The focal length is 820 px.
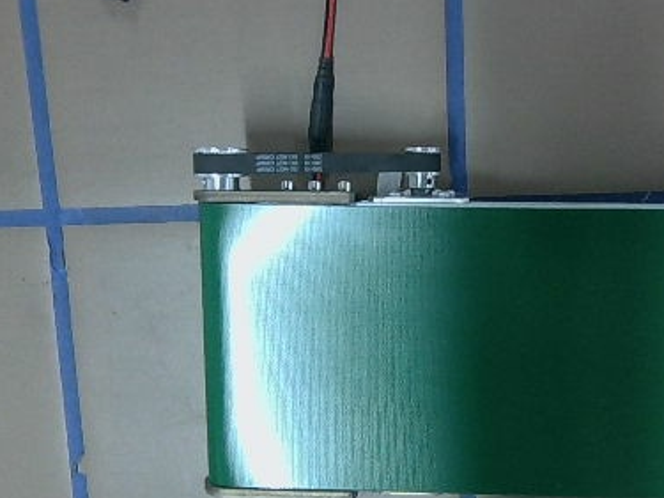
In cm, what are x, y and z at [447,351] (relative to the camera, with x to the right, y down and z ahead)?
(5.7, 5.1, 40.3)

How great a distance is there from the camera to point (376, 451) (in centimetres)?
41.3

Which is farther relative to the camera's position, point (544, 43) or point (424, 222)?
point (544, 43)

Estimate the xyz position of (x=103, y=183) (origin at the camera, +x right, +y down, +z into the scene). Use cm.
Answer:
(-13.1, -3.7, 49.1)

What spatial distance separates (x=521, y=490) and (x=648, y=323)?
0.346 feet

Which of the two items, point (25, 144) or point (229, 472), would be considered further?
point (25, 144)

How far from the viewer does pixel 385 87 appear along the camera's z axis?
46.1 centimetres

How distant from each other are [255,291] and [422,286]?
0.083 meters

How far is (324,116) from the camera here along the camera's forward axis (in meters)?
0.462

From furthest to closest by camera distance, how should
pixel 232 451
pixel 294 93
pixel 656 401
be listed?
pixel 294 93
pixel 232 451
pixel 656 401

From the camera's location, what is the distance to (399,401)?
409mm

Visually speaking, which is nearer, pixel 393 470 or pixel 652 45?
pixel 393 470

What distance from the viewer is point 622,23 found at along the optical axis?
440 millimetres

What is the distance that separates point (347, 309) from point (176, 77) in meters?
0.173

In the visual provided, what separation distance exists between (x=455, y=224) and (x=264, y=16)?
0.167 metres

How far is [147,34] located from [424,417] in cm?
26.1

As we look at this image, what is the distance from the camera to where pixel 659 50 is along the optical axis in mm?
439

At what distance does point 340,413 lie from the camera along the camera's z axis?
0.413 m

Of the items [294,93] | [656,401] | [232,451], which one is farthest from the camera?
[294,93]

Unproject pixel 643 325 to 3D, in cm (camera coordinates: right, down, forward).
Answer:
(15.2, 3.7, 38.9)

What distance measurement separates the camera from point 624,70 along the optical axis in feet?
1.451

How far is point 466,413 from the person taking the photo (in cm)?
40.5

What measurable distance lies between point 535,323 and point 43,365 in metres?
0.298
